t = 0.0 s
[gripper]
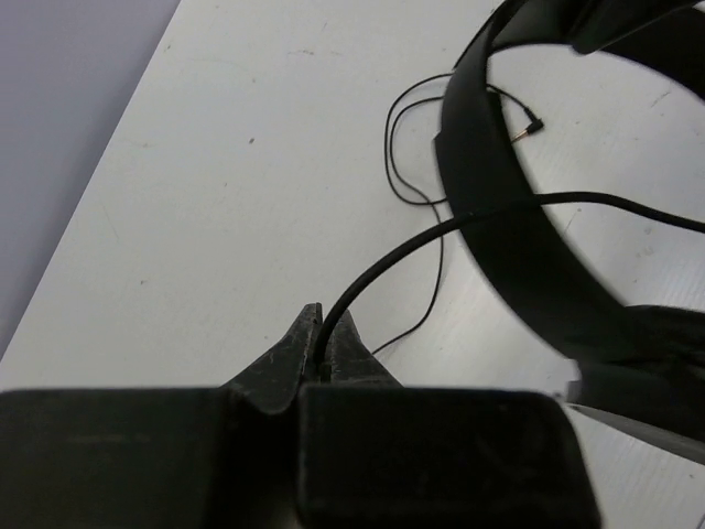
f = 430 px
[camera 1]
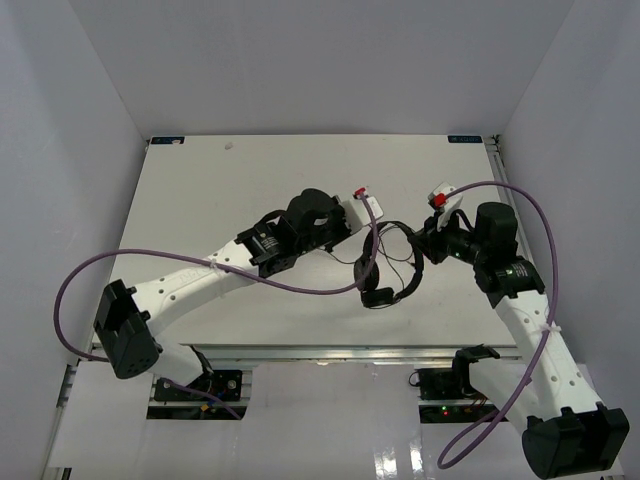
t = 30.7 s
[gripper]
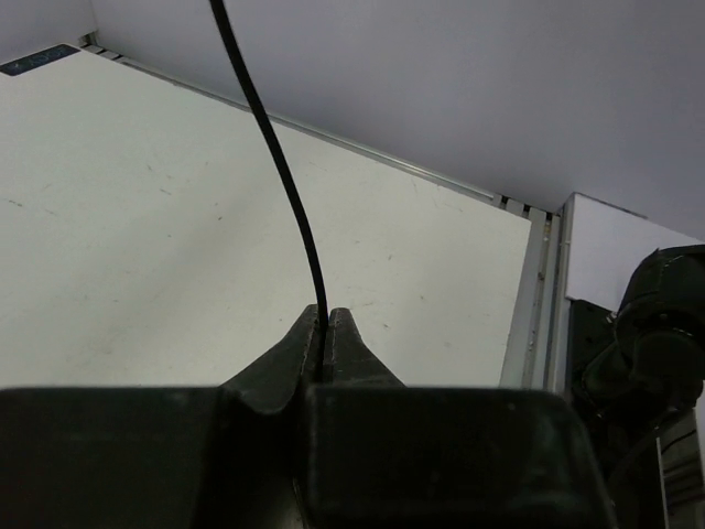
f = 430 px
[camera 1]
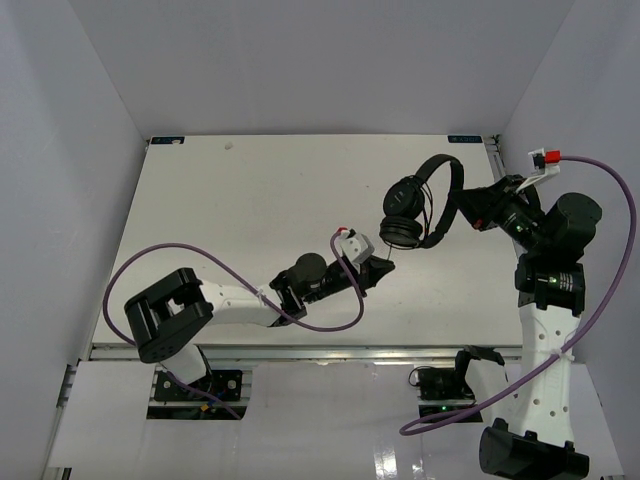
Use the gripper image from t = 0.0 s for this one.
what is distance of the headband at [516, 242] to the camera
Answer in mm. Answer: 102 mm
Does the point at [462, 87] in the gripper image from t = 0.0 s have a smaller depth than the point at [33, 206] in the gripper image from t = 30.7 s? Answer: Yes
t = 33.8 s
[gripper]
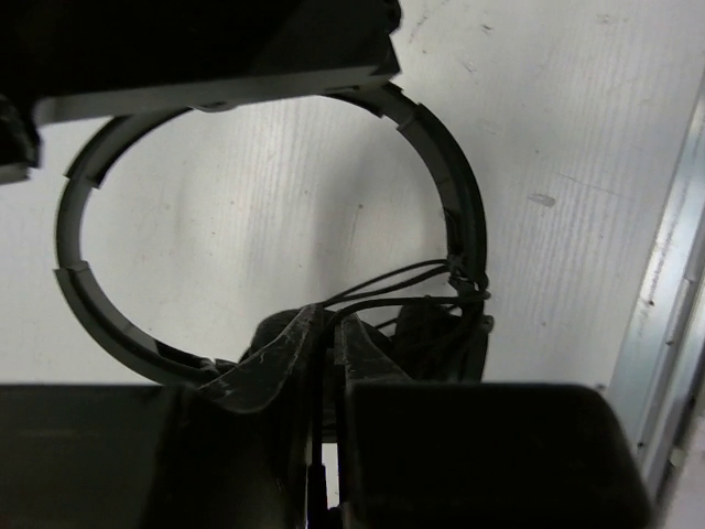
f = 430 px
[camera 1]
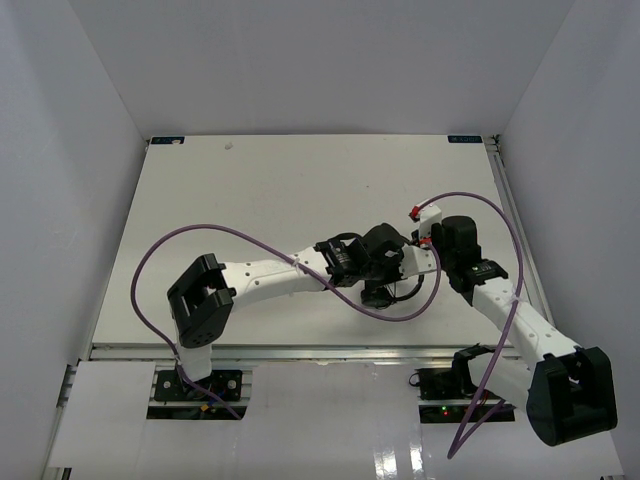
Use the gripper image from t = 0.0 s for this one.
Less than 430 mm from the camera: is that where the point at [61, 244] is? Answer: No
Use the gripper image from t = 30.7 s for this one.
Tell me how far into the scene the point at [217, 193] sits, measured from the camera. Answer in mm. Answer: 458 mm
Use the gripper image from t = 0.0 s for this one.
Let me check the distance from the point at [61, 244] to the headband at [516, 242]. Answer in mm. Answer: 627 mm
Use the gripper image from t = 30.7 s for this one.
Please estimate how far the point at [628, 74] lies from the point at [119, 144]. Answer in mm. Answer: 560 mm
